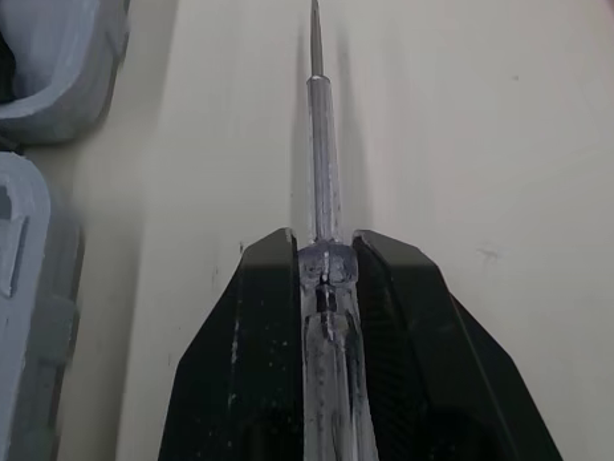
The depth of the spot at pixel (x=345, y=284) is 3.8 inches.
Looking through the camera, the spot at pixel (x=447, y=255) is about 4.5 inches away.
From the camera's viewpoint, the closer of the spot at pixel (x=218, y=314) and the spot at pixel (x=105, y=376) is the spot at pixel (x=218, y=314).
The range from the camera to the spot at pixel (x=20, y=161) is 4.0 inches.
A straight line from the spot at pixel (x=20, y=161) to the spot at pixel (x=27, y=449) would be 2.1 inches long.
